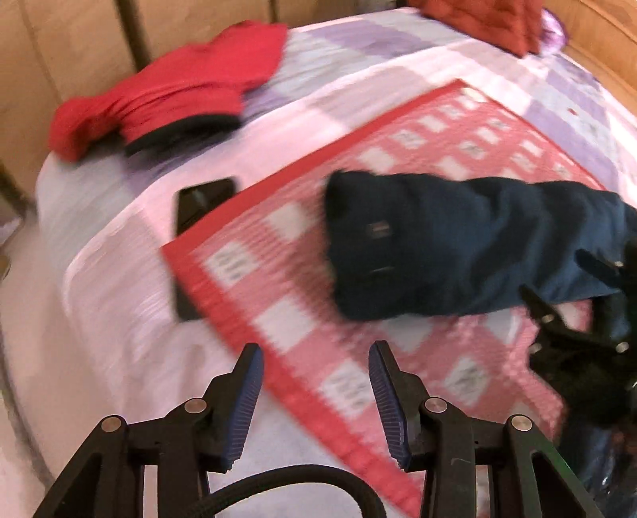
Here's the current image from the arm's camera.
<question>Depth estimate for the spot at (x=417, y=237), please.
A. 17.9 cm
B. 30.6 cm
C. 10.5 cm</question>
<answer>A</answer>
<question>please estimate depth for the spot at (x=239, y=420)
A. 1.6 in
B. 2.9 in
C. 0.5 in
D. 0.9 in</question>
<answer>B</answer>
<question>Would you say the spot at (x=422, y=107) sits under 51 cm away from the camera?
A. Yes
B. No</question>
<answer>A</answer>
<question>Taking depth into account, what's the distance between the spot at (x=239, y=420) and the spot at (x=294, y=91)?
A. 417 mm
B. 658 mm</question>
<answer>A</answer>
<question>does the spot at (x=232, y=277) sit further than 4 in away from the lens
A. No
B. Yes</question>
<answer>B</answer>
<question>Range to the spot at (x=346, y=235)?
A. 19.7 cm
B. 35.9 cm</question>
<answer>A</answer>
